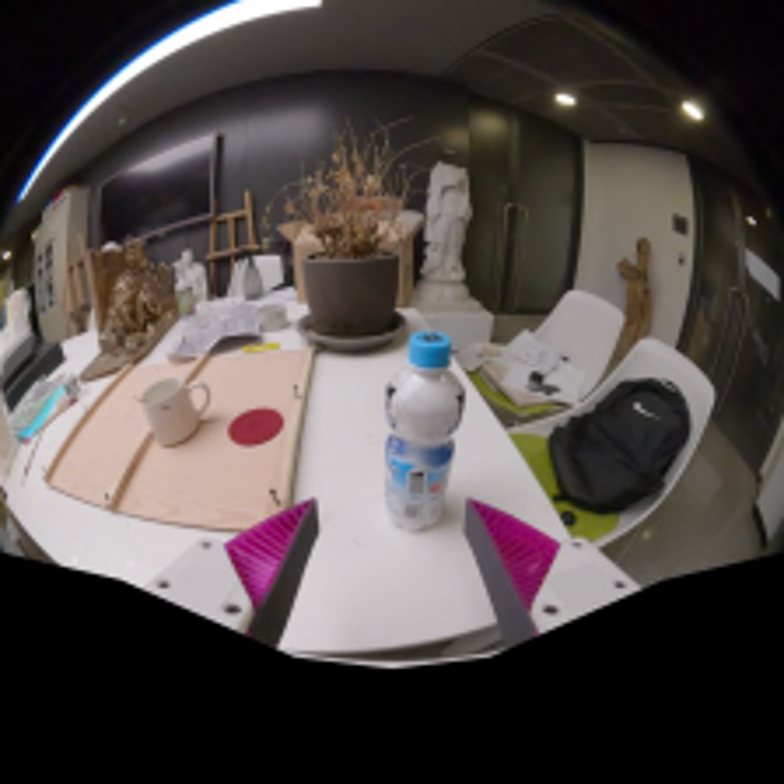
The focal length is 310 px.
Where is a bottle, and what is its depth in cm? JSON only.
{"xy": [425, 404], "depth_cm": 22.3}
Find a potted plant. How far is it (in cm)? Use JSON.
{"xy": [351, 201], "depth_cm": 61.7}
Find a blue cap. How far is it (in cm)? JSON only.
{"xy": [425, 348], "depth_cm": 21.4}
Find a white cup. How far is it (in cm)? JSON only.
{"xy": [173, 418], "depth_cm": 36.4}
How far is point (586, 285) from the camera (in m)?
3.241
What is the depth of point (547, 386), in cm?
103.0
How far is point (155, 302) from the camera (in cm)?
78.5
